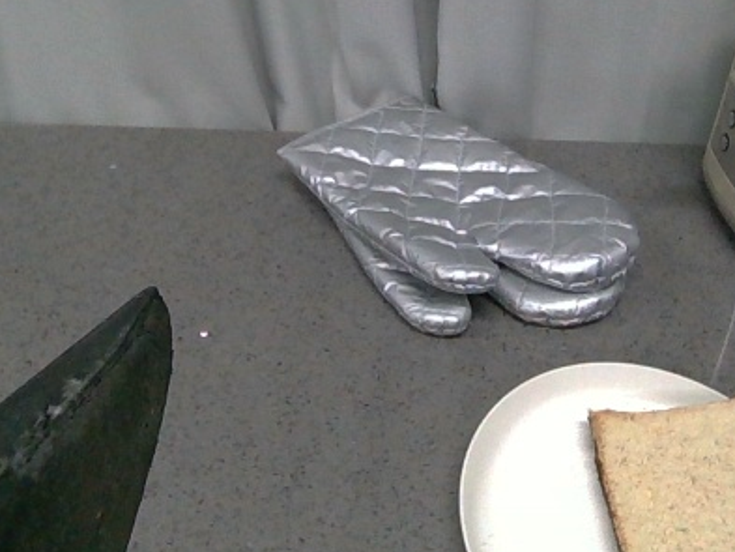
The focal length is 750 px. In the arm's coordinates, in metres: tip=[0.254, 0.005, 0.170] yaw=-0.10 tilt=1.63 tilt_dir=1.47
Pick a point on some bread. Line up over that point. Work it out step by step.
Bread: pixel (730, 504)
Spot straight below the gripper: below the picture
Gap right in the picture ≈ 0.158 m
Gap up in the picture ≈ 0.168 m
Picture right, in the arm's axes = (cos(yaw), sin(yaw)) = (cos(-0.10), sin(-0.10)) = (0.995, -0.100)
Picture up, in the arm's axes = (-sin(yaw), cos(yaw)) = (0.100, 0.995)
Move = gap right × picture right + gap up × picture up = 0.158 × (0.995, -0.100) + 0.168 × (0.100, 0.995) = (0.174, 0.151) m
Goal = tip + move = (0.254, 0.005) + (0.174, 0.151) = (0.428, 0.156) m
Length of the move = √(0.174² + 0.151²) = 0.230 m
Lined up to begin with (within 0.02 m)? 0.230 ≥ 0.02, so no
